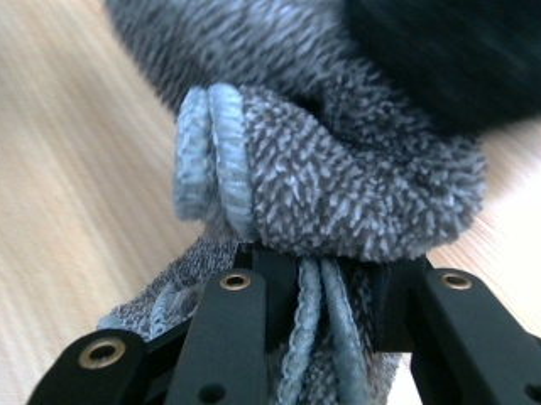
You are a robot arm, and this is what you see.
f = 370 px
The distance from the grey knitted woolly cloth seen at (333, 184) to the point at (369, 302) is 1.1 inches.
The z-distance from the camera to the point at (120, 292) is 5.7 inches.
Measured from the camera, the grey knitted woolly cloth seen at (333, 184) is 3.0 inches away.
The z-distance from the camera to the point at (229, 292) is 2.7 inches.
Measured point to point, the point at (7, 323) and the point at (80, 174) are 2.6 inches apart.
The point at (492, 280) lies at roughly 6.3 inches from the camera.
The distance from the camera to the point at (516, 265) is 6.5 inches.
